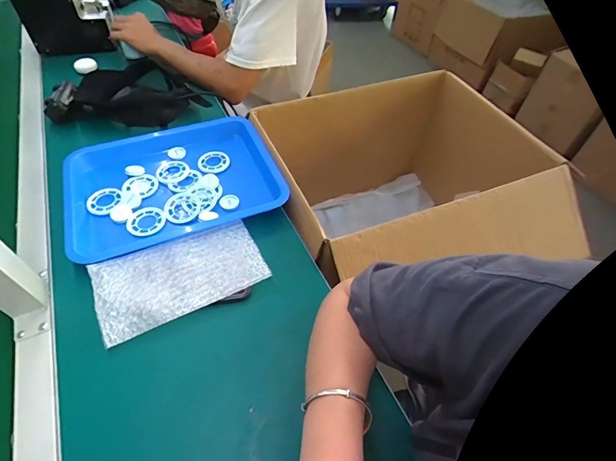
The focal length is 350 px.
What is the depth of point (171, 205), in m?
0.587
